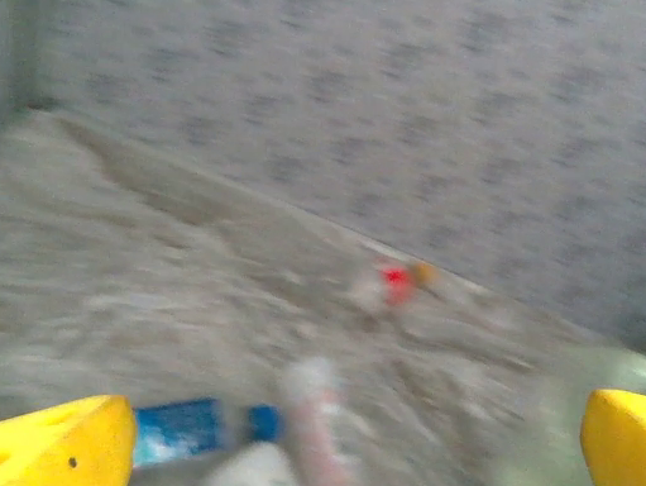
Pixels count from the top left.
Judging by depth only, is the blue-labelled bottle at pixel column 191, row 429 nearer to the viewer than the spot at pixel column 108, row 309? Reply YES or NO.
YES
what is distance of the spot at pixel column 269, row 429 to the camera
Use a full sentence.
The z-distance from the camera to the spot at pixel column 269, row 429 is 413 mm.
Which sits further from the lens, the spot at pixel column 79, row 419 or the spot at pixel column 539, row 13? Use a full sentence.
Of the spot at pixel column 539, row 13 and the spot at pixel column 79, row 419, the more distant from the viewpoint is the spot at pixel column 539, row 13.
Can you tell how far the spot at pixel column 157, row 147 is from the camera? Use a full sentence.
The range from the camera to the spot at pixel column 157, row 147 is 624 mm.
Tell me the distance from the camera to the spot at pixel column 219, row 315. Use a full sentence.
The z-distance from the camera to the spot at pixel column 219, row 315 is 506 mm.
